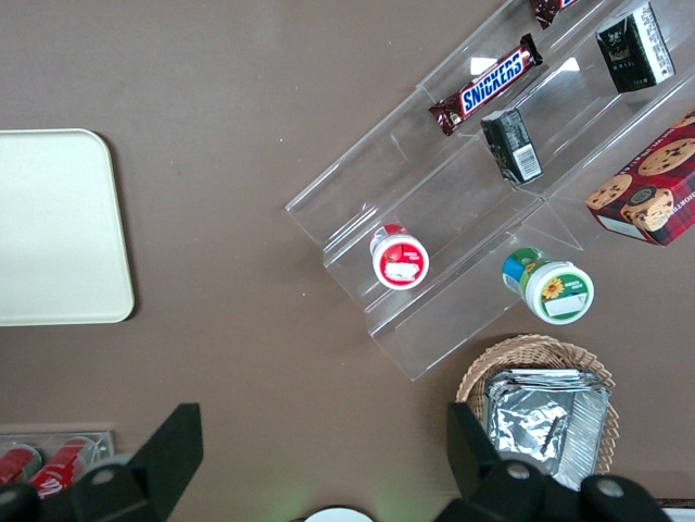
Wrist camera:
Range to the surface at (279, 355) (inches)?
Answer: 24.2 in
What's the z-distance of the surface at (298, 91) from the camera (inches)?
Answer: 20.6 in
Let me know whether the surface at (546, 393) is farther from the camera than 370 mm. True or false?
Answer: true
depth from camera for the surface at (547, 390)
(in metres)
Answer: 0.574 m
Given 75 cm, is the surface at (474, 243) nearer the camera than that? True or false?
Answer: true
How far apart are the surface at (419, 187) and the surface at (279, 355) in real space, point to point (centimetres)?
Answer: 30.4 cm
